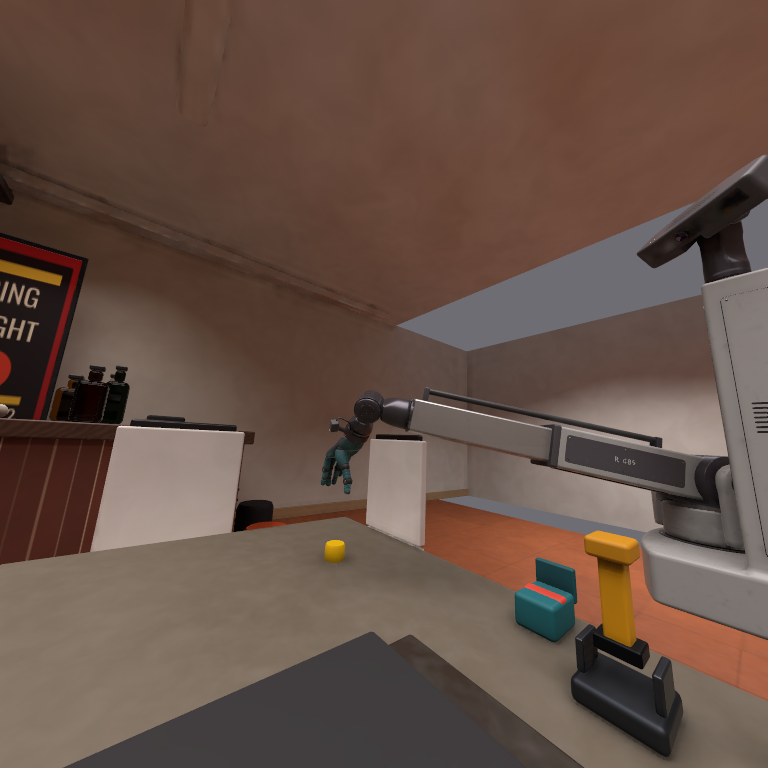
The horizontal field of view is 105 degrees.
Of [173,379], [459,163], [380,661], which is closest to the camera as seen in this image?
[380,661]

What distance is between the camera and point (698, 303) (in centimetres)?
397.8

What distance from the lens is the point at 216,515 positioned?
1.457m

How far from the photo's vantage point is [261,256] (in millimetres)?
3529

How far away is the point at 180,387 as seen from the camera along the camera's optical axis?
130.47 inches

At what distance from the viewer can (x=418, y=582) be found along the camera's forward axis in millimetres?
686

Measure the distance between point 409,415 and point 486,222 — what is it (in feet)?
9.322

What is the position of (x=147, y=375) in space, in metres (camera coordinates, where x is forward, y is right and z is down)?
(3.144, -2.529, -0.091)

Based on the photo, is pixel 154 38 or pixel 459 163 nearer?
pixel 154 38

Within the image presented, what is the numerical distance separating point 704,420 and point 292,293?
18.890ft

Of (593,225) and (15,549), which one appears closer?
(15,549)

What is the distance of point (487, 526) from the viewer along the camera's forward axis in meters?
3.938

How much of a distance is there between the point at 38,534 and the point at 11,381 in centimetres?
163.5

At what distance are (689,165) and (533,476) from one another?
454.0cm

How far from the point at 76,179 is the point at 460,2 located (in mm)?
3246

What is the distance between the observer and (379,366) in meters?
5.164

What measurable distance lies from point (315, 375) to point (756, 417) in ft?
13.836

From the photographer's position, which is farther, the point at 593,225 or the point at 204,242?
the point at 204,242

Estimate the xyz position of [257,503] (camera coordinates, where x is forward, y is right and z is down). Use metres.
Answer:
(2.876, -1.237, 1.169)

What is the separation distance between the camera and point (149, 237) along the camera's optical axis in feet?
10.759

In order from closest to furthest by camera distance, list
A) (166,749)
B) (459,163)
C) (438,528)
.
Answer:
(166,749), (459,163), (438,528)

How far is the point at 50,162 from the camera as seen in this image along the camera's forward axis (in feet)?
7.877

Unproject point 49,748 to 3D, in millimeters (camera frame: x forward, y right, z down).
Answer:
(297, -337, 368)
